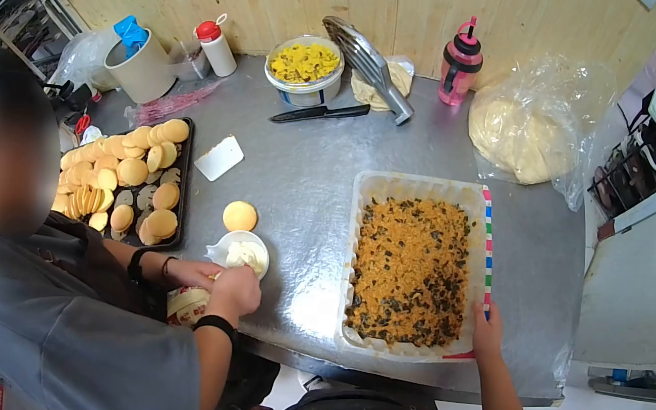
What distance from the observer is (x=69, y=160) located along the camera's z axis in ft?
2.57

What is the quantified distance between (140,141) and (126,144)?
60mm

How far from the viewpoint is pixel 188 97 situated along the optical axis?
33.41 inches

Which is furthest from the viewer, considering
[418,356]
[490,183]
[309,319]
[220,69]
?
[220,69]

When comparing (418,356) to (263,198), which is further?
(263,198)

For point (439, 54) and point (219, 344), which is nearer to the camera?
point (219, 344)

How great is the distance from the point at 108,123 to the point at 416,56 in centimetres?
102.9

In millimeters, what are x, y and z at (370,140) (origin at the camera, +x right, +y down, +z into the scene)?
(108, -159, 763)

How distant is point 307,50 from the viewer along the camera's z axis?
30.10 inches

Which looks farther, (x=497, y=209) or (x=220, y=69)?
(x=220, y=69)

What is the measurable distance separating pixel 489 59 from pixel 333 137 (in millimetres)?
483

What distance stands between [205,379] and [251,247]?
0.38m

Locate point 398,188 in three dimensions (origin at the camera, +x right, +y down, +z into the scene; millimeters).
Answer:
(149, -35, 650)

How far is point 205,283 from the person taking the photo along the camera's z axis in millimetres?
495

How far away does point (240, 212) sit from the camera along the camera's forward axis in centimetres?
69.3

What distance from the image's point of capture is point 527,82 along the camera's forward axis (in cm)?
57.8

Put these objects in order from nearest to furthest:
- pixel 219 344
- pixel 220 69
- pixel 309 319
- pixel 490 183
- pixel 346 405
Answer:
pixel 219 344, pixel 346 405, pixel 309 319, pixel 490 183, pixel 220 69

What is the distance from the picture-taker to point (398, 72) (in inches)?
30.50

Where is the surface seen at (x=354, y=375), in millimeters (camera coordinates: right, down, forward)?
(65, 361, 592)

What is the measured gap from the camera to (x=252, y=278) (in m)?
0.50

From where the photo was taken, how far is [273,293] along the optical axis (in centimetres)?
65.9

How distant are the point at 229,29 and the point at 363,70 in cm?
43.4

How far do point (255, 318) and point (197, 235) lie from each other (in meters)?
0.25
